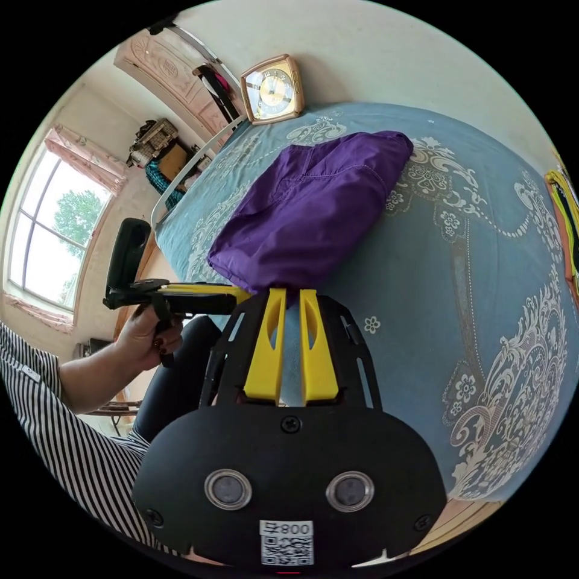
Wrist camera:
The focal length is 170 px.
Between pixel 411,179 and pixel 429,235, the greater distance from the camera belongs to pixel 411,179.
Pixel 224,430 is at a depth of 4 centimeters.
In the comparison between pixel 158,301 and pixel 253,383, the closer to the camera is pixel 253,383.
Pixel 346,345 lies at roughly 8 centimeters from the camera.
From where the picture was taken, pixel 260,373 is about 7 centimeters away.
